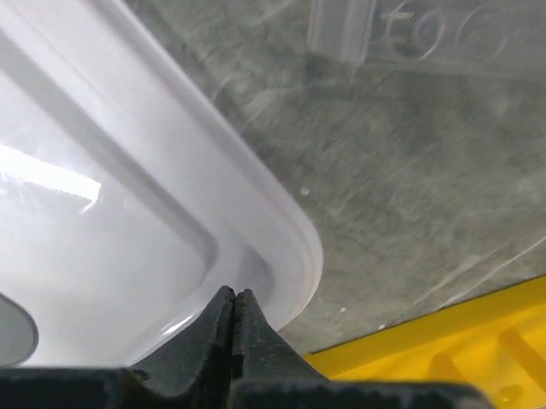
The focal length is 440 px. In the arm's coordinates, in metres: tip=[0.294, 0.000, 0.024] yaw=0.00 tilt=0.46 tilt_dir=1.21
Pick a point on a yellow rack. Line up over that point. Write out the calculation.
Yellow rack: pixel (544, 341)
Where the gripper would land: (232, 272)
Error right in the picture ≈ 0.142 m
Error up in the picture ≈ -0.043 m
Picture right, in the arm's axes = (cos(yaw), sin(yaw)) = (cos(0.00), sin(0.00)) = (1.000, 0.000)
Picture up, in the arm's axes = (-sin(yaw), cos(yaw)) = (0.000, 1.000)
Move = error right × picture right + error up × picture up = 0.142 × (1.000, 0.000) + (-0.043) × (0.000, 1.000) = (0.142, -0.043) m
Target = tip + move = (0.294, 0.000) + (0.142, -0.043) = (0.436, -0.043) m
Distance to move = √(0.142² + (-0.043)²) = 0.148 m
Lined up before moving (within 0.02 m)? 0.148 ≥ 0.02, so no
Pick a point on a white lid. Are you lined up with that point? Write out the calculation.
White lid: pixel (32, 142)
Where the gripper would land: (232, 272)
Error right in the picture ≈ -0.060 m
Error up in the picture ≈ 0.051 m
Picture right, in the arm's axes = (cos(yaw), sin(yaw)) = (cos(0.00), sin(0.00)) = (1.000, 0.000)
Picture up, in the arm's axes = (-sin(yaw), cos(yaw)) = (0.000, 1.000)
Move = error right × picture right + error up × picture up = -0.060 × (1.000, 0.000) + 0.051 × (0.000, 1.000) = (-0.060, 0.051) m
Target = tip + move = (0.294, 0.000) + (-0.060, 0.051) = (0.234, 0.051) m
Distance to move = √((-0.060)² + 0.051²) = 0.079 m
Lined up (within 0.02 m)? 0.079 ≥ 0.02, so no
